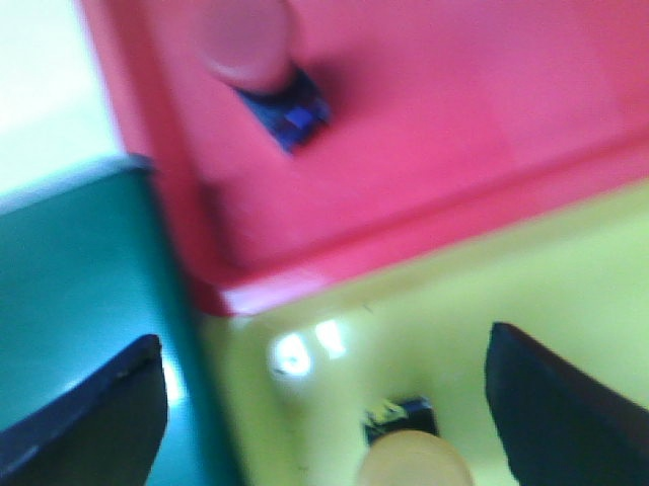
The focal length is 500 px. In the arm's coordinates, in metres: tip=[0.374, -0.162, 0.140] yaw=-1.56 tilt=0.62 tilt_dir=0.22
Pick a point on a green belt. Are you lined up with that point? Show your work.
Green belt: pixel (387, 413)
Spot straight below the gripper: (366, 360)
Gap right in the picture ≈ 0.008 m
Gap up in the picture ≈ -0.022 m
Picture right, in the arm's axes = (cos(yaw), sin(yaw)) = (cos(-1.56), sin(-1.56)) = (0.011, -1.000)
Picture up, in the arm's axes = (-sin(yaw), cos(yaw)) = (1.000, 0.011)
Move = gap right × picture right + gap up × picture up = 0.008 × (0.011, -1.000) + (-0.022) × (1.000, 0.011) = (-0.022, -0.008) m
Goal = tip + move = (0.374, -0.162) + (-0.022, -0.008) = (0.352, -0.170) m
Distance to move = √((-0.022)² + (-0.008)²) = 0.023 m
Lined up (within 0.02 m)? 0.023 ≥ 0.02, so no
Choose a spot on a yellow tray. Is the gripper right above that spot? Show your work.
Yellow tray: pixel (567, 293)
Spot straight below the gripper: (366, 360)
Gap right in the picture ≈ 0.090 m
Gap up in the picture ≈ 0.027 m
Picture right, in the arm's axes = (cos(yaw), sin(yaw)) = (cos(-1.56), sin(-1.56)) = (0.011, -1.000)
Picture up, in the arm's axes = (-sin(yaw), cos(yaw)) = (1.000, 0.011)
Move = gap right × picture right + gap up × picture up = 0.090 × (0.011, -1.000) + 0.027 × (1.000, 0.011) = (0.028, -0.090) m
Goal = tip + move = (0.374, -0.162) + (0.028, -0.090) = (0.402, -0.252) m
Distance to move = √(0.028² + (-0.090)²) = 0.094 m
Lined up (within 0.02 m)? 0.094 ≥ 0.02, so no
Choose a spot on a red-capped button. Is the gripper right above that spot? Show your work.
Red-capped button: pixel (247, 46)
Spot straight below the gripper: (366, 360)
Gap right in the picture ≈ -0.029 m
Gap up in the picture ≈ 0.108 m
Picture right, in the arm's axes = (cos(yaw), sin(yaw)) = (cos(-1.56), sin(-1.56)) = (0.011, -1.000)
Picture up, in the arm's axes = (-sin(yaw), cos(yaw)) = (1.000, 0.011)
Move = gap right × picture right + gap up × picture up = -0.029 × (0.011, -1.000) + 0.108 × (1.000, 0.011) = (0.108, 0.030) m
Goal = tip + move = (0.374, -0.162) + (0.108, 0.030) = (0.482, -0.132) m
Distance to move = √(0.108² + 0.030²) = 0.112 m
Lined up (within 0.02 m)? 0.112 ≥ 0.02, so no
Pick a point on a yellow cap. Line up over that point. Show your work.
Yellow cap: pixel (417, 460)
Spot straight below the gripper: (366, 360)
Gap right in the picture ≈ 0.019 m
Gap up in the picture ≈ -0.028 m
Picture right, in the arm's axes = (cos(yaw), sin(yaw)) = (cos(-1.56), sin(-1.56)) = (0.011, -1.000)
Picture up, in the arm's axes = (-sin(yaw), cos(yaw)) = (1.000, 0.011)
Move = gap right × picture right + gap up × picture up = 0.019 × (0.011, -1.000) + (-0.028) × (1.000, 0.011) = (-0.028, -0.019) m
Goal = tip + move = (0.374, -0.162) + (-0.028, -0.019) = (0.346, -0.181) m
Distance to move = √((-0.028)² + (-0.019)²) = 0.034 m
Lined up to begin with (within 0.02 m)? 0.034 ≥ 0.02, so no
